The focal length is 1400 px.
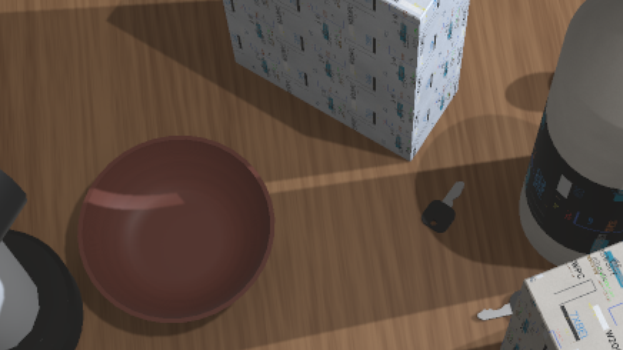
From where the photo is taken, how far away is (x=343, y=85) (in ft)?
2.93

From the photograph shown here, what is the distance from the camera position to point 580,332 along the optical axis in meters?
0.72

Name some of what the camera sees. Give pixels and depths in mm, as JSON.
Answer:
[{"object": "key", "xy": [442, 210], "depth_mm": 925}]

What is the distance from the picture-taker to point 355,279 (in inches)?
35.97

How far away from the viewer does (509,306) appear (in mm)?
900

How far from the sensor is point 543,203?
2.778 ft

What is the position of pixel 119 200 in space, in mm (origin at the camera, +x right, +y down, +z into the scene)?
(-127, 17, 925)

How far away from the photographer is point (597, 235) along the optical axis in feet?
2.75

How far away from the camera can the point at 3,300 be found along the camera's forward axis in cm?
81.0

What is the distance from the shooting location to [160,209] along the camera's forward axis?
93.3 centimetres

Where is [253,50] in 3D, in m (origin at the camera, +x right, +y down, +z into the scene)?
(-0.039, -0.083, 0.934)
